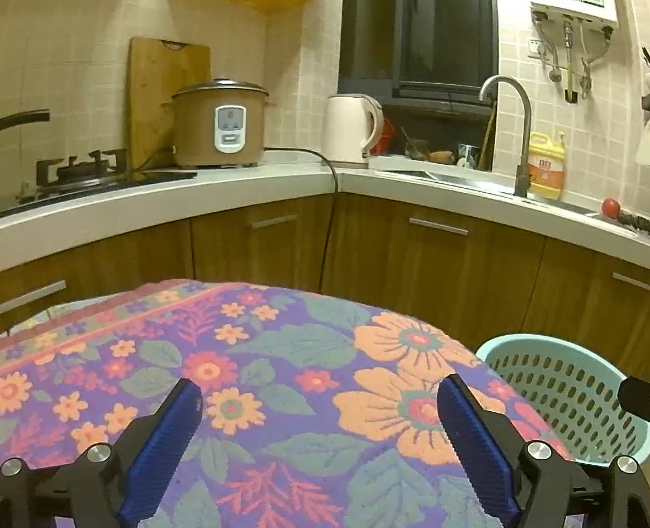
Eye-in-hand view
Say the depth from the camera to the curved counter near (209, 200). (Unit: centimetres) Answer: 53.0
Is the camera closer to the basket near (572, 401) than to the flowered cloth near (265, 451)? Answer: no
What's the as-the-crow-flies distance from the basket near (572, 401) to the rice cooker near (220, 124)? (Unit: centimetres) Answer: 92.7
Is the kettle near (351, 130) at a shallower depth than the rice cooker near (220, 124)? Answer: no
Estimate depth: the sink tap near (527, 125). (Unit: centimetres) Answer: 90.2
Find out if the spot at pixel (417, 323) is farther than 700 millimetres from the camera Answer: no
